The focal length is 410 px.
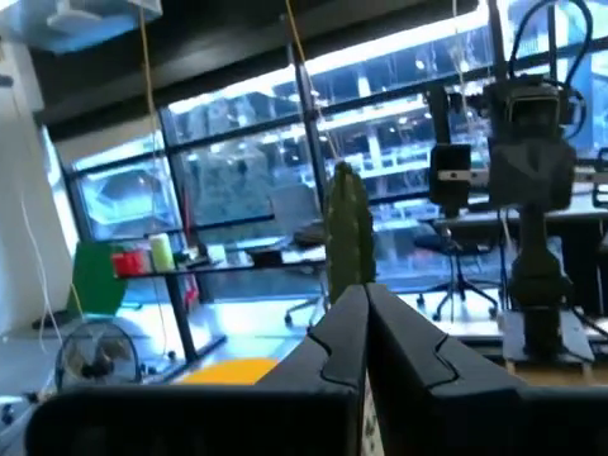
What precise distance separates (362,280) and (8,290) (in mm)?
4950

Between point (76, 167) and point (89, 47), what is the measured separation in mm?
1331

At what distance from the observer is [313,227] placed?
9.180 ft

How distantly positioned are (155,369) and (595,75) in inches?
159.58

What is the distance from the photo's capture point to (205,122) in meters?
4.135

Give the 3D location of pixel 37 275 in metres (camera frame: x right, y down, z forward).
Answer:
(-2.849, 0.510, 4.540)

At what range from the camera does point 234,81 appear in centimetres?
393.3

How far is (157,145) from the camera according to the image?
436.9 cm

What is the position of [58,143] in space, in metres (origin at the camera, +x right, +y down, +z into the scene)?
(-2.845, -0.981, 4.936)

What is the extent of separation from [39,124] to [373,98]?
12.171 ft

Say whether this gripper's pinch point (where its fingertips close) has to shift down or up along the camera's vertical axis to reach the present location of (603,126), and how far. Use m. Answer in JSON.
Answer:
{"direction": "up", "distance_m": 0.784}

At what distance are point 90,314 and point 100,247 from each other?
0.616 metres

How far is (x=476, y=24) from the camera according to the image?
311.1cm

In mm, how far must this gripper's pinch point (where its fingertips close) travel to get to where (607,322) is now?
785

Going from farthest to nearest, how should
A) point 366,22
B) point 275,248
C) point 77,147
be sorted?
point 77,147 > point 366,22 > point 275,248

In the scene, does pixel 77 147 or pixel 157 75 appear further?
pixel 77 147

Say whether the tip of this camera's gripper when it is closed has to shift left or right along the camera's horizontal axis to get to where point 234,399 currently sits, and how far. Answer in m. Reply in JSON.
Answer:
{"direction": "left", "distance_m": 0.023}

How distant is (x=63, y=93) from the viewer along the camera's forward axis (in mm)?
4578

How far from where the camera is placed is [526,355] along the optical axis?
0.623m

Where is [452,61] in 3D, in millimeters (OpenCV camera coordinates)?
(1192, -1331, 3207)

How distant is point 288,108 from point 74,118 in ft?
8.454

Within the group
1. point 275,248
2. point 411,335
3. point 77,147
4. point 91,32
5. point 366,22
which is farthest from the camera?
point 77,147

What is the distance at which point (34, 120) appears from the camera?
464.3 centimetres

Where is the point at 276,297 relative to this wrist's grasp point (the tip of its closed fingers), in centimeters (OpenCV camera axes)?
(-28.2, 67.3, 403.6)

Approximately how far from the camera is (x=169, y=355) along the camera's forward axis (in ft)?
11.588

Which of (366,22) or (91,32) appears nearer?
(366,22)

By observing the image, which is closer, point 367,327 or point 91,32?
point 367,327
